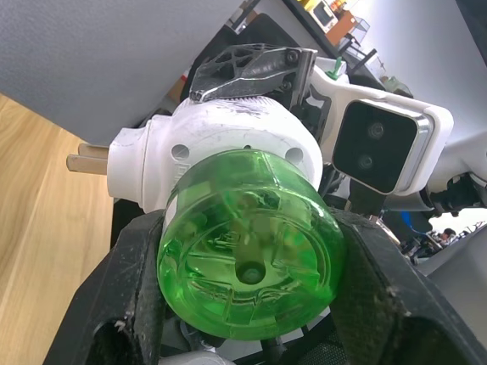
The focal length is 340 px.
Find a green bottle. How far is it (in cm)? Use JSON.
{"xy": [252, 249], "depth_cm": 7.4}
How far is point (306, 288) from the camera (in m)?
0.077
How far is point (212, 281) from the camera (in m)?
0.078
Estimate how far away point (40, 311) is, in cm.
30.3
